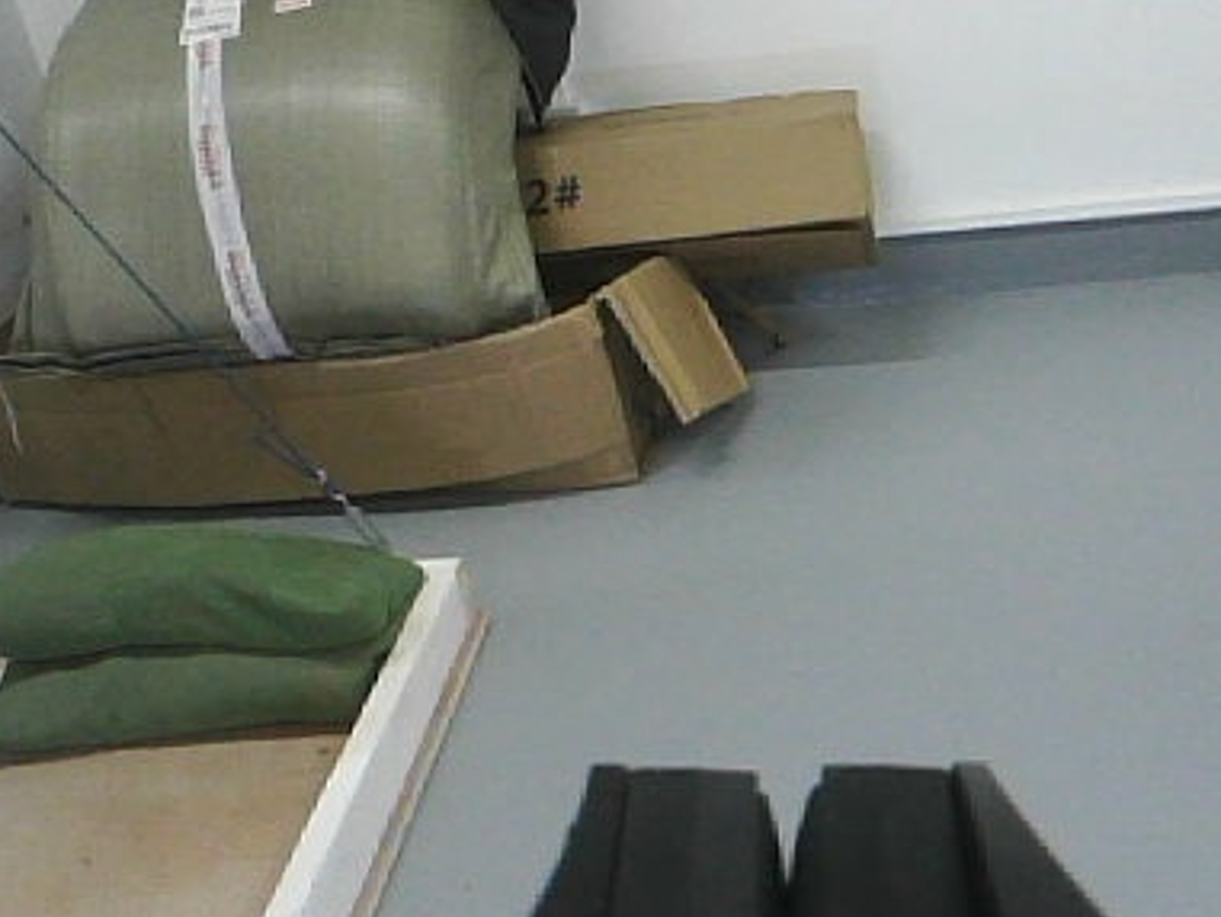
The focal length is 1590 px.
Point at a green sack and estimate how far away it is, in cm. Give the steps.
Location: (142, 585)
Edge pixels: (177, 529), (180, 647)
Size in the image = √((180 − 177)² + (647 − 529)²) = 118 px
Physical size ≈ 12.5 cm
Depth = focal length × physical size ÷ size in the image = 1590 × 12.5 ÷ 118 = 168.4 cm
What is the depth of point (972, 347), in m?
2.33
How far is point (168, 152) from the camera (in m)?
1.90
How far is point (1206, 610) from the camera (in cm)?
168.5
